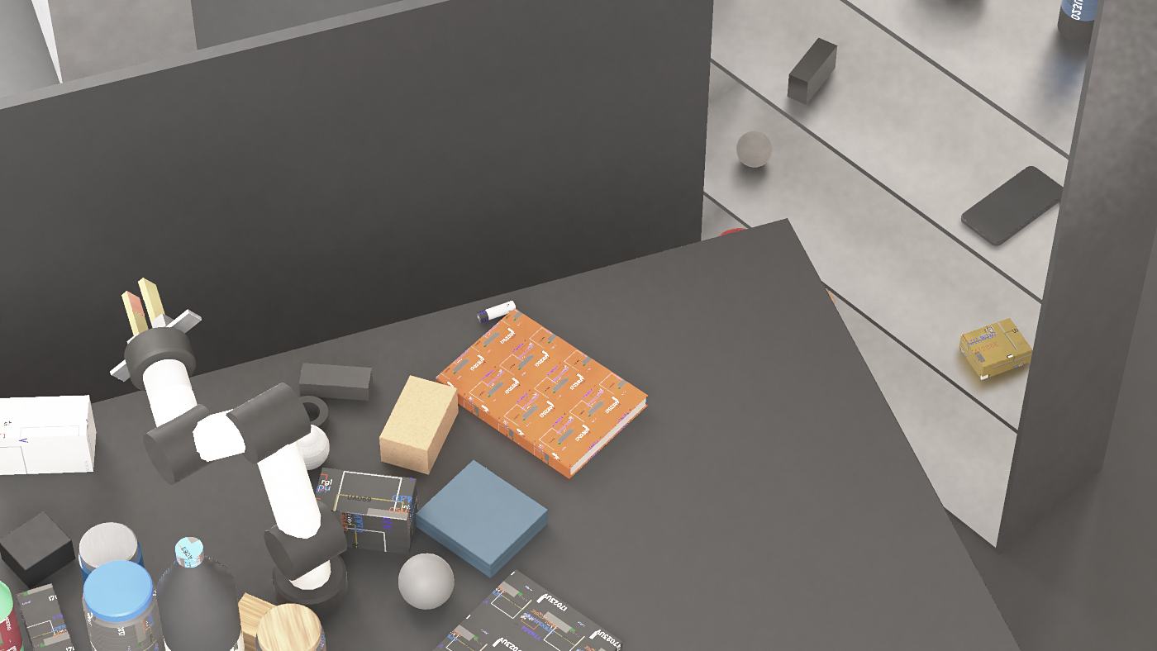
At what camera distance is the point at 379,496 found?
11.862 ft

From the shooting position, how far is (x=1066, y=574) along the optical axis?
179.08 inches

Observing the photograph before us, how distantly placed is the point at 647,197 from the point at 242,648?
1.208 meters

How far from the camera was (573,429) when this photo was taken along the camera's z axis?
12.296 feet

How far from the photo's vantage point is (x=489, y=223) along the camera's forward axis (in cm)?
429.2

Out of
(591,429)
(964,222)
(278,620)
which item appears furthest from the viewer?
(964,222)

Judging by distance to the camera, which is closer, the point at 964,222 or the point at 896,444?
the point at 896,444

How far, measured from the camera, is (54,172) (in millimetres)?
3918

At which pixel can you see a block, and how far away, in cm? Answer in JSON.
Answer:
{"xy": [335, 382], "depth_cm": 378.9}

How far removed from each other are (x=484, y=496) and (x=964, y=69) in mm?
900

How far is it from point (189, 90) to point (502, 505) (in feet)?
2.312

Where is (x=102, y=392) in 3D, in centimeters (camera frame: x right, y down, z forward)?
(-67.7, 9.5, 427.3)

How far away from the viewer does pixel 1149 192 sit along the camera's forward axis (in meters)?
4.150

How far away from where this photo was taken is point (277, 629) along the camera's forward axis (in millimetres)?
3411

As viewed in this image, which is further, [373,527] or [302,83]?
[302,83]

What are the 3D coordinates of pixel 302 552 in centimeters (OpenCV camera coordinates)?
(-32.1, 26.4, 350.4)

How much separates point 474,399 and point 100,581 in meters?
0.567

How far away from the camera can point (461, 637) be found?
3557 millimetres
